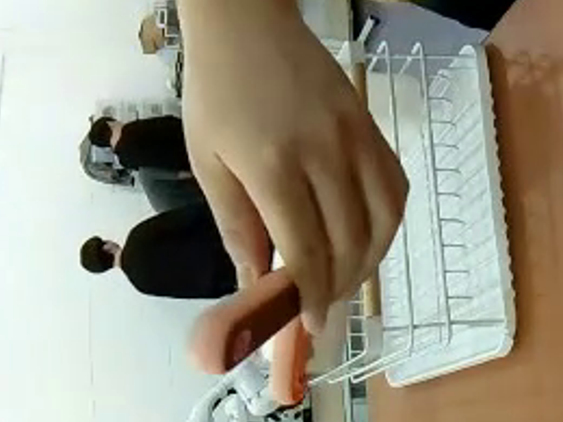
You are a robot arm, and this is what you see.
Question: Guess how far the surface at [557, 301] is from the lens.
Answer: Roughly 605 mm from the viewpoint.

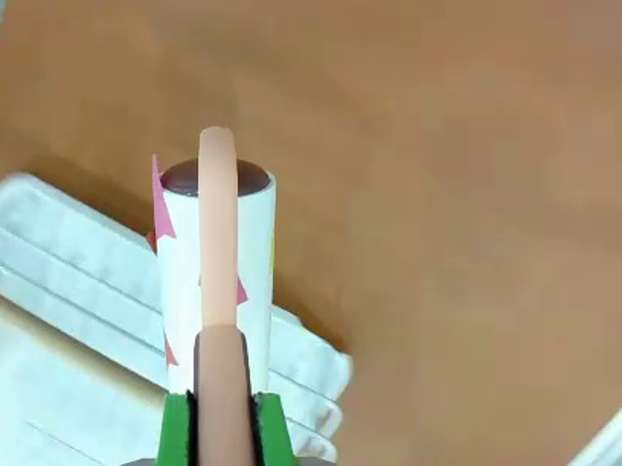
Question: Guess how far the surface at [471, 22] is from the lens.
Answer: Roughly 313 mm from the viewpoint.

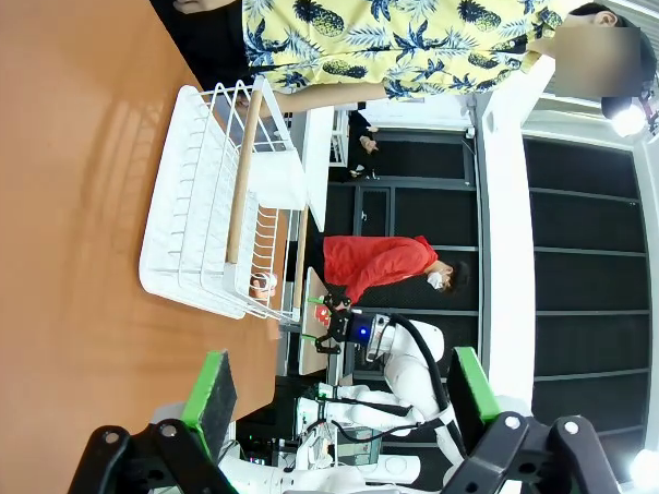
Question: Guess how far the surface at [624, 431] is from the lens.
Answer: Roughly 2612 mm from the viewpoint.

